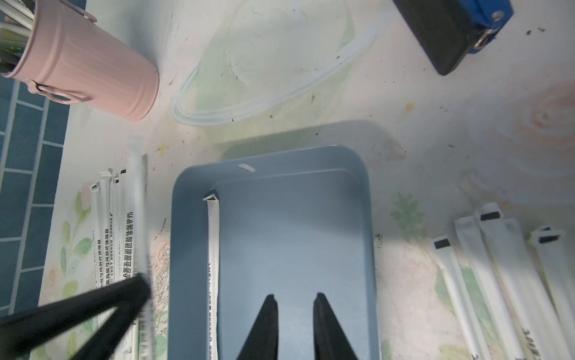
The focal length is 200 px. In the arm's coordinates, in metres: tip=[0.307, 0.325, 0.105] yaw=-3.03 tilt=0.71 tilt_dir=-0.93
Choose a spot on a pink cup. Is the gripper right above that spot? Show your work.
Pink cup: at (76, 64)
Spot straight below the gripper: (331, 262)
Offset right in the image ≈ -0.252 m
Offset up in the image ≈ 0.187 m
Image right, in the arm's axes = (cos(yaw), sin(yaw)) = (cos(-3.03), sin(-3.03)) = (-0.994, -0.111)
Image up, in the arm's axes = (-sin(yaw), cos(yaw)) = (0.111, -0.994)
Move = offset right · image right + offset up · image up = -0.252 · (-0.994, -0.111) + 0.187 · (0.111, -0.994) = (0.271, -0.158) m
Goal = tip + move = (0.307, 0.325) + (0.271, -0.158) = (0.578, 0.167) m
Distance to move = √(0.271² + (-0.158)²) = 0.314 m
Lined up (within 0.02 m)? 0.314 ≥ 0.02, so no
